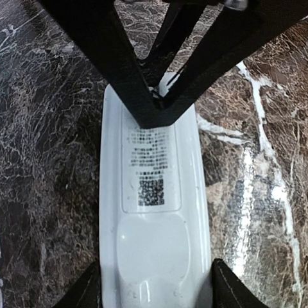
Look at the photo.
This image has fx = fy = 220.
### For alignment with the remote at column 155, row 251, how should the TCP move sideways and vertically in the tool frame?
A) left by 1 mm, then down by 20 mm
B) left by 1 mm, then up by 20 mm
B) left by 1 mm, then up by 20 mm

